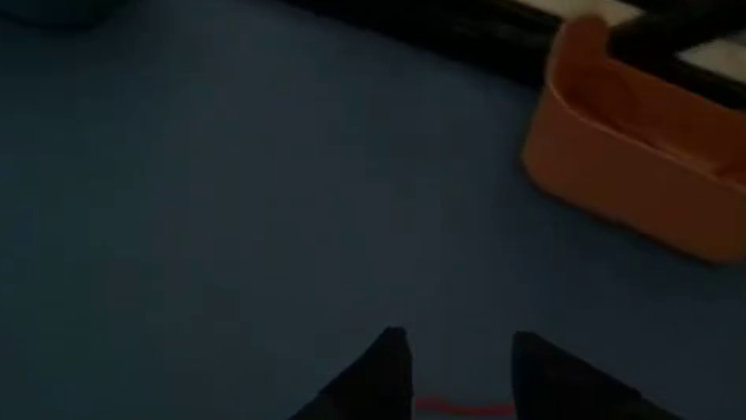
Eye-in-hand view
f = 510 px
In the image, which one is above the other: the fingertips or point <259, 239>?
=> point <259, 239>
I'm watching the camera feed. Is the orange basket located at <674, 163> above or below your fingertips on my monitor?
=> above
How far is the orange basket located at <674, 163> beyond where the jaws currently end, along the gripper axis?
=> 13.8 centimeters
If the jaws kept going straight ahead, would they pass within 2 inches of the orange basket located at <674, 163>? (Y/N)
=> N
